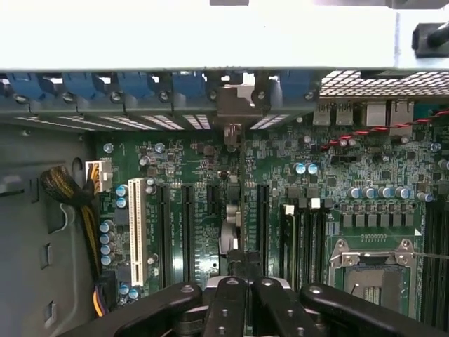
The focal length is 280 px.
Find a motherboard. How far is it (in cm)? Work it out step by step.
Position in the image: (331, 214)
Opposite edges: (99, 207), (425, 220)
Apparent size = √((425 − 99)² + (220 − 207)²) = 326 px
Physical size ≈ 27.5 cm
Depth = focal length × physical size / apparent size = 280 × 27.5 / 326 = 23.6 cm
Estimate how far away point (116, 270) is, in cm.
22.9
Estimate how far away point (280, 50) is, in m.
0.076
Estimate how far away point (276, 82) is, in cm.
11.3
